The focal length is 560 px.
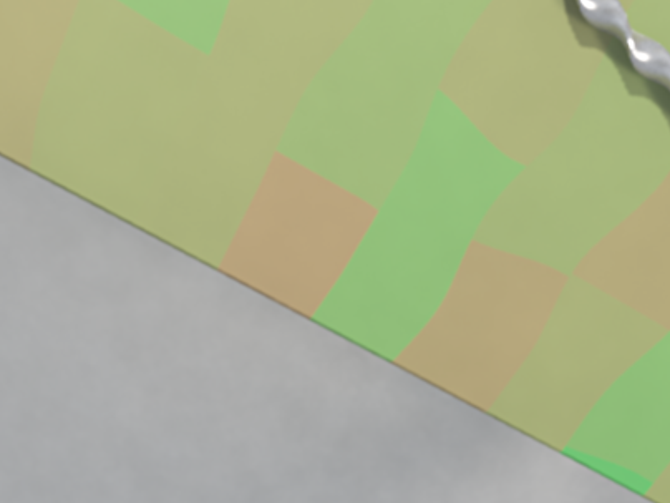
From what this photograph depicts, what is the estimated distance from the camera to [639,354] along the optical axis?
8.88 inches

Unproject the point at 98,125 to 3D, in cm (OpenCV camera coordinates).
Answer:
(-8.7, -4.6, 20.6)

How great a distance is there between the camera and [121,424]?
0.890m

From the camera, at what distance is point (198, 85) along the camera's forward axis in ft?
0.667

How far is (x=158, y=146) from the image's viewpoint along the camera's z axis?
8.17 inches

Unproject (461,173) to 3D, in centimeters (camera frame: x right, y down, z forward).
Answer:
(4.6, -2.8, 21.0)

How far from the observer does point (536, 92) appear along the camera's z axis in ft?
0.672

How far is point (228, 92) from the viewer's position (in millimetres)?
204

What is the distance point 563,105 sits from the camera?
0.206 meters

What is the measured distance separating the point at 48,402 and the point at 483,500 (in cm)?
74.6

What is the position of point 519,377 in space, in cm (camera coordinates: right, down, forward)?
(7.5, 5.2, 22.7)

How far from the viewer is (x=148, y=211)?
0.212 meters

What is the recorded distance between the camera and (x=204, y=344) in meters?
0.861
